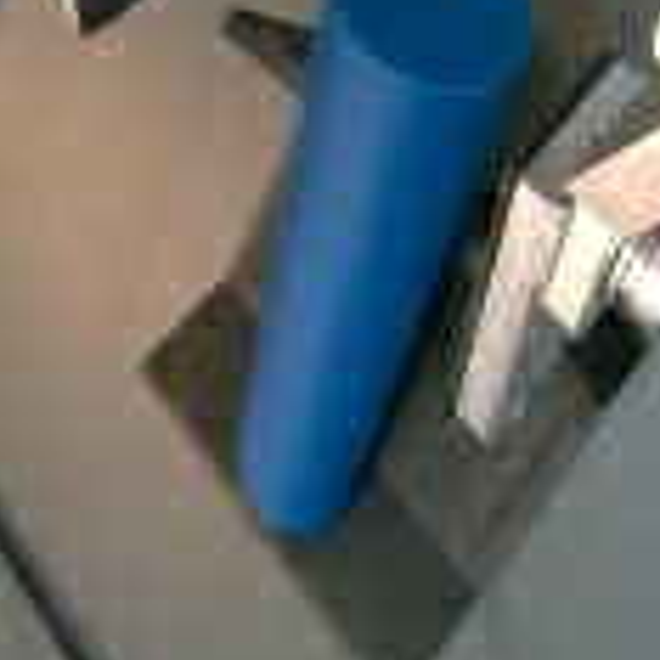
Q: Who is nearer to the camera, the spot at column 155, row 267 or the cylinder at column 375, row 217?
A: The cylinder at column 375, row 217
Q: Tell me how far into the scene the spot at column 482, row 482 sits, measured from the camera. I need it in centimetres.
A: 28.2 centimetres
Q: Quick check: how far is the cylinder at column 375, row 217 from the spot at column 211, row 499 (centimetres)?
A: 17.7 centimetres
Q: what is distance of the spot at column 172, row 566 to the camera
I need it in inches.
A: 13.7 inches
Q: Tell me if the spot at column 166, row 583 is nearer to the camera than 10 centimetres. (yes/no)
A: No
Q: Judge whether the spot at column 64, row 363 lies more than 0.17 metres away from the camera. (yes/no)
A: Yes
